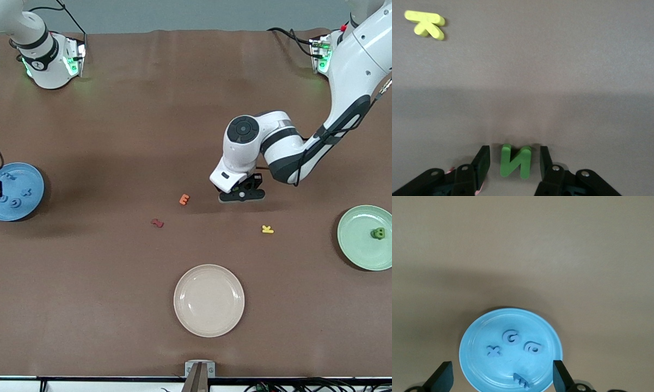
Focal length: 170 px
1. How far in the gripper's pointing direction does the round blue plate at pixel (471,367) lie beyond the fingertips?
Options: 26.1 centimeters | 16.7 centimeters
16.7 centimeters
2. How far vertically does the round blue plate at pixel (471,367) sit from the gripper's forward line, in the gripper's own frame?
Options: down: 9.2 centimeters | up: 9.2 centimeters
down: 9.2 centimeters
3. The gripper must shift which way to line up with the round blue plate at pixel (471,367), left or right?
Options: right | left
left
